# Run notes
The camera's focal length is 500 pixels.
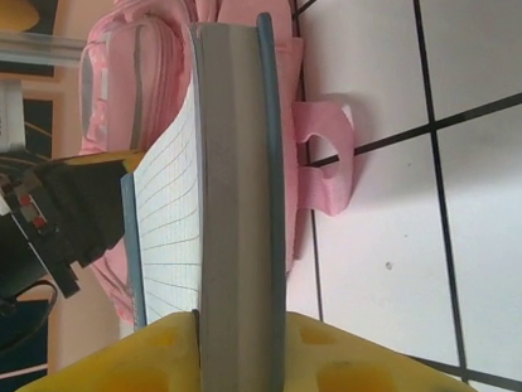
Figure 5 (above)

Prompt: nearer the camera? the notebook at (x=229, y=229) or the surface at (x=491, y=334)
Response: notebook at (x=229, y=229)

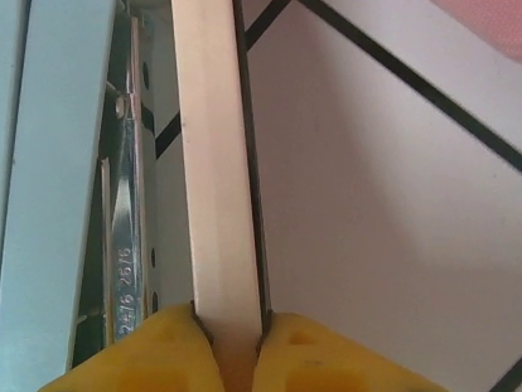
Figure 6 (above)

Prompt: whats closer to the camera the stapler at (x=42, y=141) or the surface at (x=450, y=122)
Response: stapler at (x=42, y=141)

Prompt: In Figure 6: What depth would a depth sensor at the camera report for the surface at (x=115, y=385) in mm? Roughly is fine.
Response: 67

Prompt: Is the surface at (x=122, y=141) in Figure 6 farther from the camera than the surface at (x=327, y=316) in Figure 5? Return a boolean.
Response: false

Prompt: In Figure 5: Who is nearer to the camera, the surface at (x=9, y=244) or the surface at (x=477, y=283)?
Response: surface at (x=477, y=283)

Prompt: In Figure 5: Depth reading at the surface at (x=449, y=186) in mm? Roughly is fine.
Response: 209

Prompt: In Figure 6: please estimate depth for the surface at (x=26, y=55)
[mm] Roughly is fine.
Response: 91

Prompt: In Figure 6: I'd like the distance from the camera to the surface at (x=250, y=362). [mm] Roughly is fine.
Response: 80

